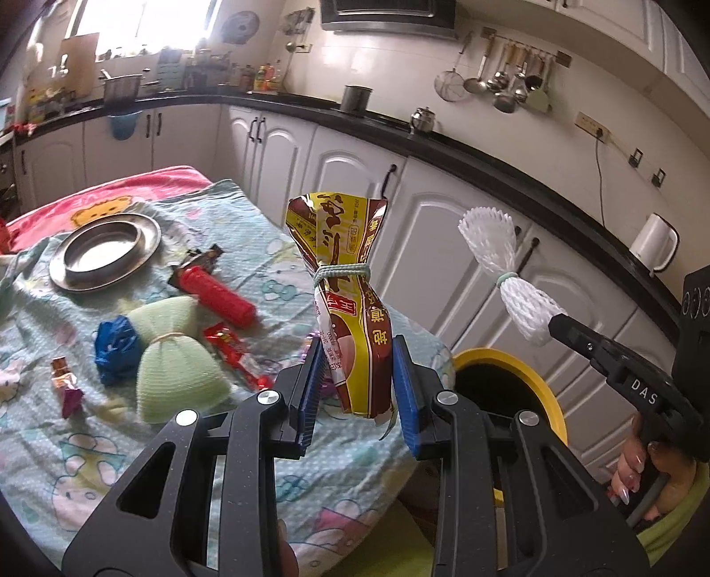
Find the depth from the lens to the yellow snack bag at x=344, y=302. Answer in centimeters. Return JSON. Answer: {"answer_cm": 12.4}
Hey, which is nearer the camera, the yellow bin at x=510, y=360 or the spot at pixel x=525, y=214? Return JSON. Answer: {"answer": "yellow bin at x=510, y=360"}
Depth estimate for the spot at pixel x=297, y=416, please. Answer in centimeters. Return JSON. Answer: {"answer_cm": 7.3}
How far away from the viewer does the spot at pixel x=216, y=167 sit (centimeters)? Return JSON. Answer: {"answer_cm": 143.8}
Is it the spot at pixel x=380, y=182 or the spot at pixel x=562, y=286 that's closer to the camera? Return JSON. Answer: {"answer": "spot at pixel x=562, y=286"}
